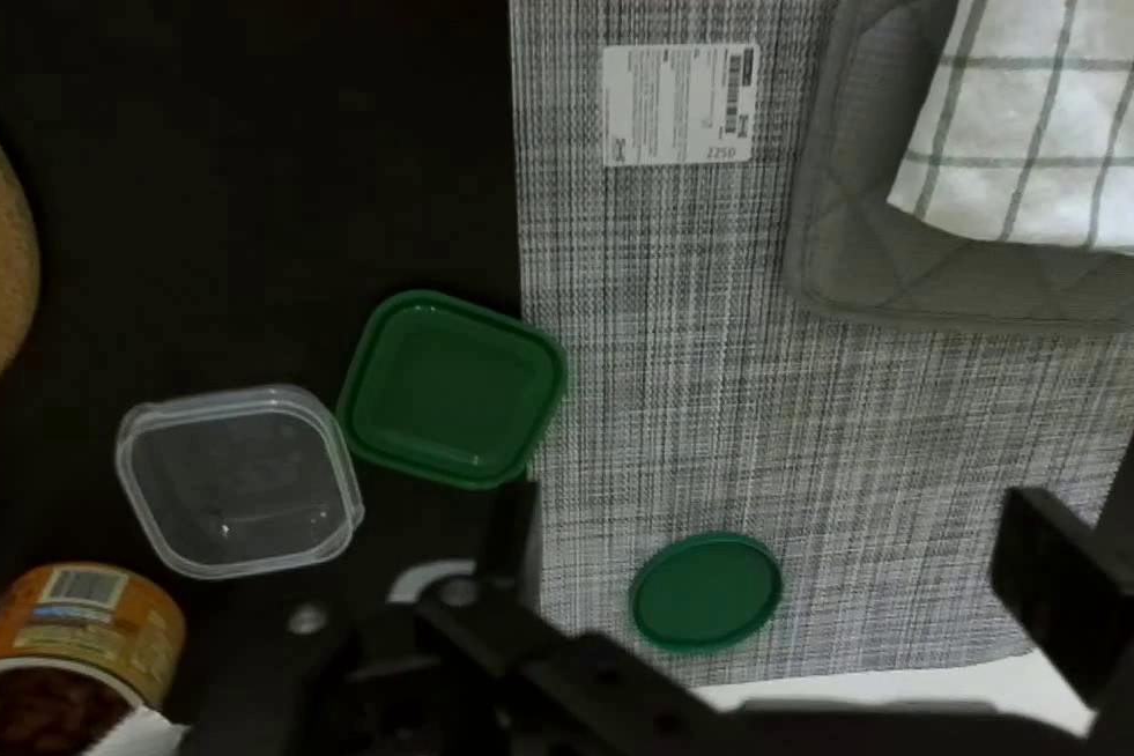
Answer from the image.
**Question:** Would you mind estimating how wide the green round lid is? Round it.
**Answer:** About 0.09 m.

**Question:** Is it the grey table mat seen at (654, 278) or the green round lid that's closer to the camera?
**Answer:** The grey table mat.

